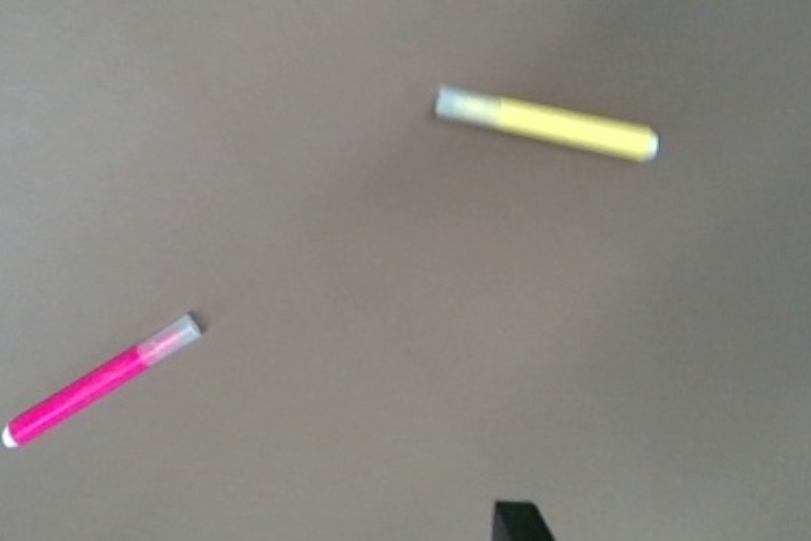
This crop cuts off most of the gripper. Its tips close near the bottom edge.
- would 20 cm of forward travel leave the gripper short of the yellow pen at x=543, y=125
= Yes
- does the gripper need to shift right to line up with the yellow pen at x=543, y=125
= Yes
